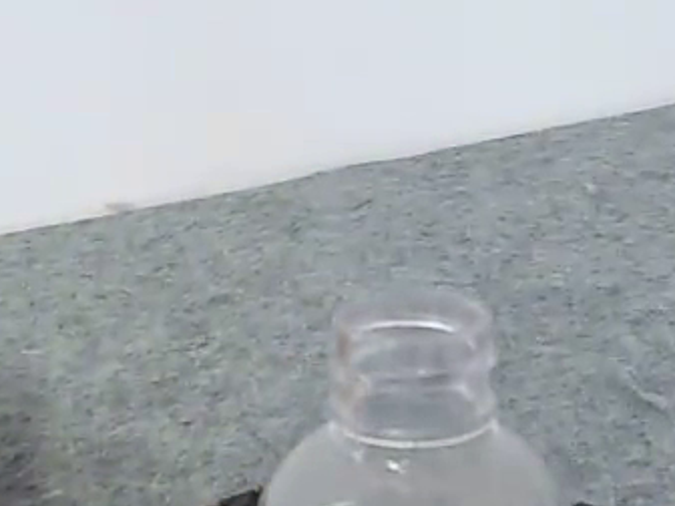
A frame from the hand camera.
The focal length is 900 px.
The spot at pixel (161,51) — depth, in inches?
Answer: Approximately 18.1 in
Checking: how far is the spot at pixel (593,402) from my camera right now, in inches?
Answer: Approximately 12.8 in
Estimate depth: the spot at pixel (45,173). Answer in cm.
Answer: Approximately 48.1 cm
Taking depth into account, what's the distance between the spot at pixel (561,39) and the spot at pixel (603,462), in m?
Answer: Approximately 0.270 m
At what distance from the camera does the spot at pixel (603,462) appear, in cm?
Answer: Approximately 30.0 cm
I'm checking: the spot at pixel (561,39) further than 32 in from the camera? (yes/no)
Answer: No
